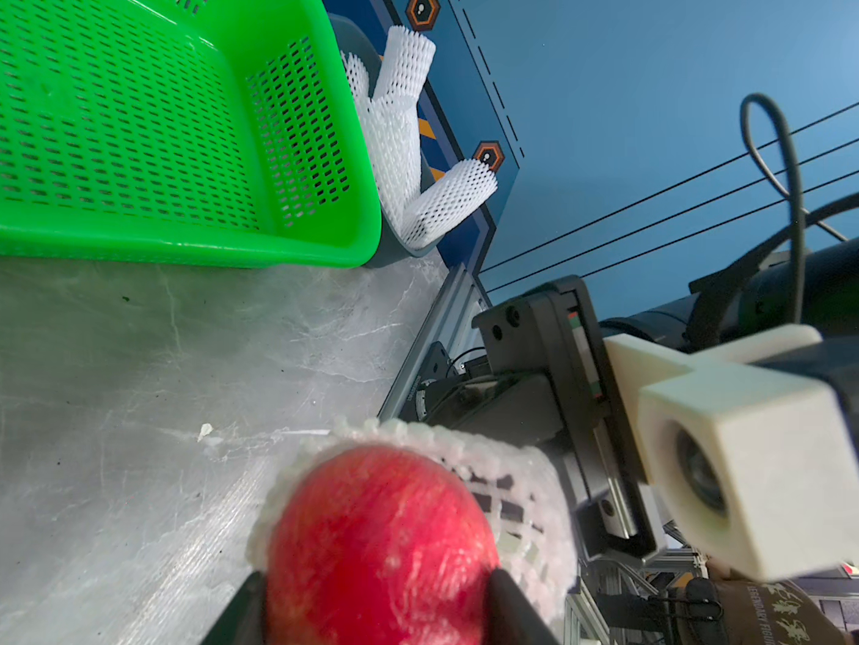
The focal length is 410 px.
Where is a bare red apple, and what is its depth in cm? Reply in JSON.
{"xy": [382, 556], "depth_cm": 7.9}
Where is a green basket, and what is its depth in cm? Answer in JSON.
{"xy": [150, 131], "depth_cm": 29.6}
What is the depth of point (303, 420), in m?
0.345
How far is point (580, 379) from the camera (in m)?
0.150
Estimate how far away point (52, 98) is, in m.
0.250
